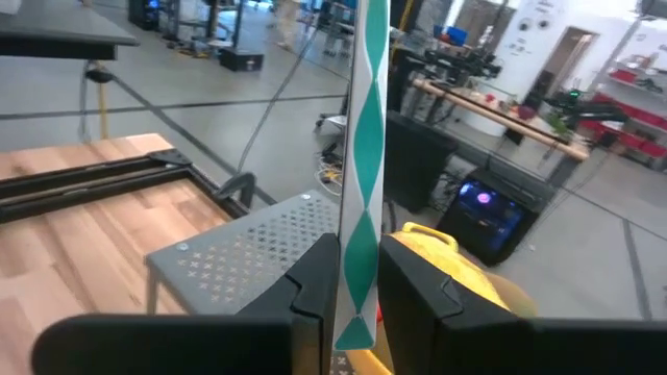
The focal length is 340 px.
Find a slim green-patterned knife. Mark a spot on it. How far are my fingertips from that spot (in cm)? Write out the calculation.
Where the fingertips would meet: at (363, 247), depth ≈ 10.9 cm
Slim green-patterned knife: at (364, 156), depth ≈ 9.7 cm
Forward = object depth − fingertip depth = 9.7 − 10.9 = -1.2 cm
Right of the fingertips ≈ -0.1 cm
Down from the fingertips ≈ -2.8 cm
Straight-line distance = √(forward² + right² + down²) = √((-1.2)² + (-0.1)² + (-2.8)²) = 3.0 cm
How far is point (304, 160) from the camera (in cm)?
284.0
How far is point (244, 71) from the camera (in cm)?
454.5
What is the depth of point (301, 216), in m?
0.40
